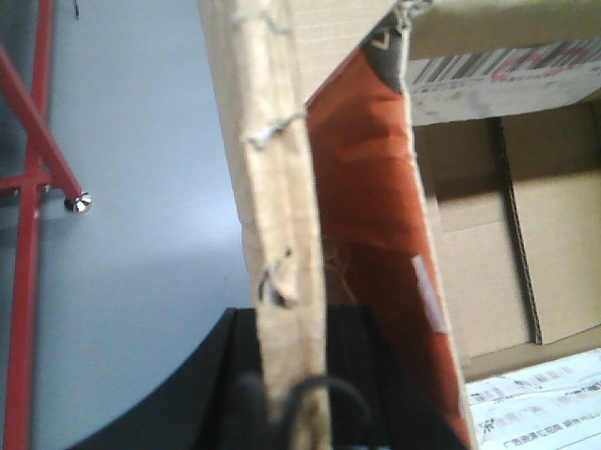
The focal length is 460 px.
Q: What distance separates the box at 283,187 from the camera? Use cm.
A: Around 8.7 centimetres.
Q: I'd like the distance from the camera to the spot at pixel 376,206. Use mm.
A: I'd estimate 138 millimetres.
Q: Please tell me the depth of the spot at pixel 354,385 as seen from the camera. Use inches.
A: About 3.3 inches.
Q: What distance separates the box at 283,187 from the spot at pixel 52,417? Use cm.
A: Just about 113.7 centimetres.
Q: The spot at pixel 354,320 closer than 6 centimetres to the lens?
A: No
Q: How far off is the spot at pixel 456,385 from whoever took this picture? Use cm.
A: It's roughly 12.4 centimetres from the lens.
